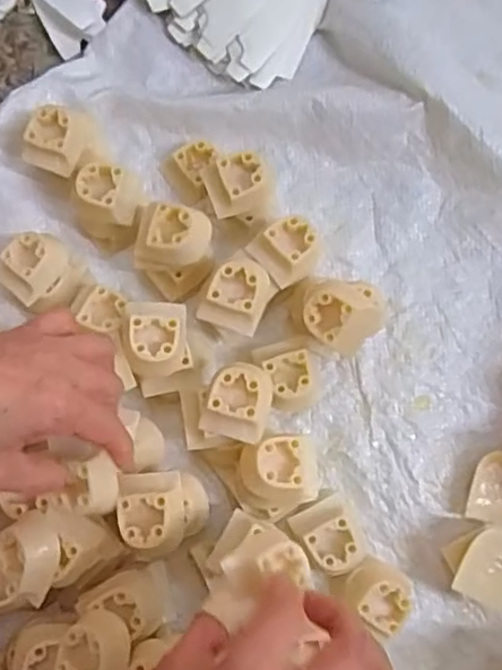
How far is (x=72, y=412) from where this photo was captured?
29.6 centimetres

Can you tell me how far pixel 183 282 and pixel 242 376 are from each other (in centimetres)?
8.9

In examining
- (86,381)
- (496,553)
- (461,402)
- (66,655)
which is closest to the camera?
(86,381)

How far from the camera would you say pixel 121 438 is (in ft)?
1.08

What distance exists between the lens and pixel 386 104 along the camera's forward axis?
0.48 meters

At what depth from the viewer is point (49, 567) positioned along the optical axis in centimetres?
36.7

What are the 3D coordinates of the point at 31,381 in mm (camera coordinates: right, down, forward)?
(-98, 21, 291)

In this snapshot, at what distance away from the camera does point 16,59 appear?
496 millimetres

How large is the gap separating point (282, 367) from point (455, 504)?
0.15m

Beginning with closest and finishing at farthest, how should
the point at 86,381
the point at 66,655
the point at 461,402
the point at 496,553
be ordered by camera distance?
the point at 86,381, the point at 66,655, the point at 496,553, the point at 461,402

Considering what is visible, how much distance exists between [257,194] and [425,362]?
0.16 metres

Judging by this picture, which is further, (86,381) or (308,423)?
(308,423)

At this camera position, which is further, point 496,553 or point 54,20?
point 54,20

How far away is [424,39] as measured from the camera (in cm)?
48.4

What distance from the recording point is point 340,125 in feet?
1.57

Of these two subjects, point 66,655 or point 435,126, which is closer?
point 66,655

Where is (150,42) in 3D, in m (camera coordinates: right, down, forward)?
(-0.075, -0.218, 0.495)

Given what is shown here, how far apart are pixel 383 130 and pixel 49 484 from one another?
1.086ft

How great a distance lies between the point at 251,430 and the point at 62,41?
32.2 centimetres

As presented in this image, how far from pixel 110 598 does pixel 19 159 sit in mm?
304

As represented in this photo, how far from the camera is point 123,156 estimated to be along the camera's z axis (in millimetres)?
481

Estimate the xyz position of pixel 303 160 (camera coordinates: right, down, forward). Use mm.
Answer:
(37, -127, 488)

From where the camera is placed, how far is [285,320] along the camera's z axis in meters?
0.47
